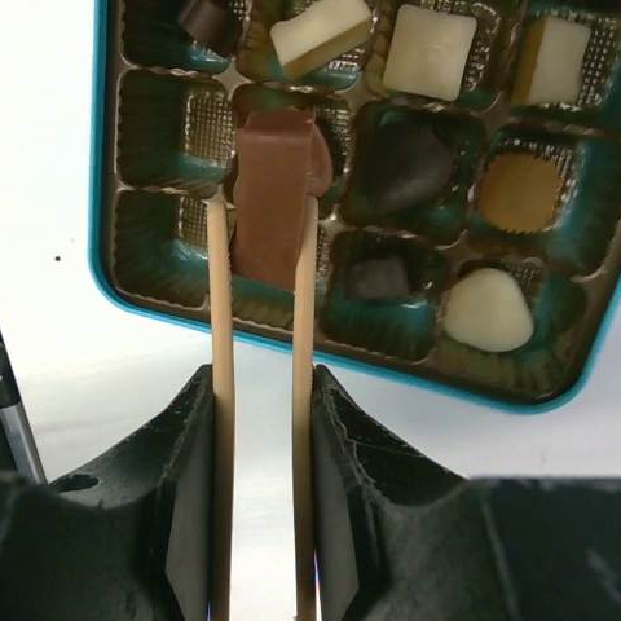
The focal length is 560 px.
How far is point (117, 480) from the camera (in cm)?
7.3
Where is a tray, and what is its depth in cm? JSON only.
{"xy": [175, 96], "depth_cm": 20.3}
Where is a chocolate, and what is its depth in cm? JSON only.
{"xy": [408, 162], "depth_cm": 20.0}
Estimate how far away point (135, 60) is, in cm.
18.7
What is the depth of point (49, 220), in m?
0.28
